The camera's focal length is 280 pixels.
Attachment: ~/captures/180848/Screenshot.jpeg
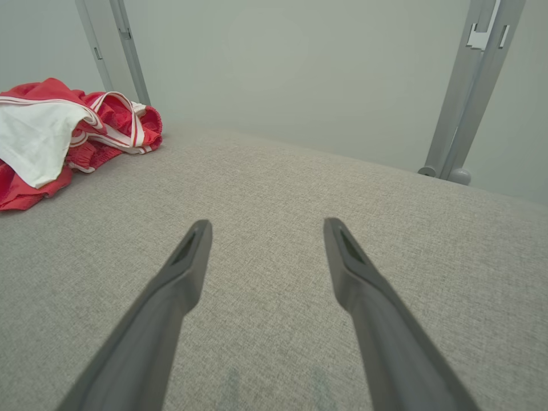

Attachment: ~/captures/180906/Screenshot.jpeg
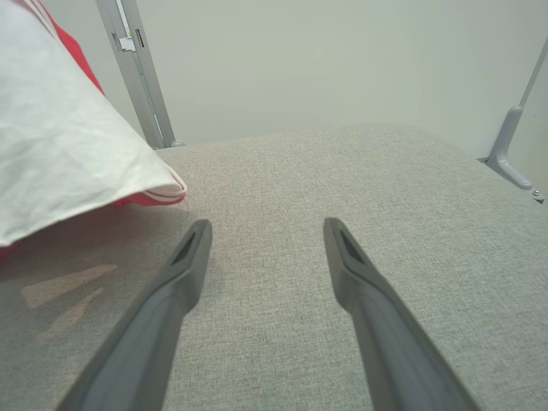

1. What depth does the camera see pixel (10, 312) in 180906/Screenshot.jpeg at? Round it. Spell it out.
twenty centimetres
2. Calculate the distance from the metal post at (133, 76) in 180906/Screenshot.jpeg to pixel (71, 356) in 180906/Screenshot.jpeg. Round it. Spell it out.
fifty-six centimetres
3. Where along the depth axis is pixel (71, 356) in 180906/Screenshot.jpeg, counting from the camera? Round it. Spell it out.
seventeen centimetres
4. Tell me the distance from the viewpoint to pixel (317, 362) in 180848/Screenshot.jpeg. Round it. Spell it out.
sixteen centimetres
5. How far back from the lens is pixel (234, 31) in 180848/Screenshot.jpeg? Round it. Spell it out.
sixty-two centimetres
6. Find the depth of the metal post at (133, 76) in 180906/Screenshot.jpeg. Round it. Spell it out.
fifty-six centimetres
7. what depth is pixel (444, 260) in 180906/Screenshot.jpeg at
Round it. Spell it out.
twenty-three centimetres
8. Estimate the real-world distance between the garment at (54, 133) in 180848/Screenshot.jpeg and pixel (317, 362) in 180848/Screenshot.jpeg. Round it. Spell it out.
thirty-five centimetres
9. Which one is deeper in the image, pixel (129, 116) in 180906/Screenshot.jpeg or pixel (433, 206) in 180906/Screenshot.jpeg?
pixel (129, 116) in 180906/Screenshot.jpeg
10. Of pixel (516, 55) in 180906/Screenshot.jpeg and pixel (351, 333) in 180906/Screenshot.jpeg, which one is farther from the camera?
pixel (516, 55) in 180906/Screenshot.jpeg
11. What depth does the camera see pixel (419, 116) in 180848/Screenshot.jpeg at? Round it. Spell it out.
fifty-three centimetres
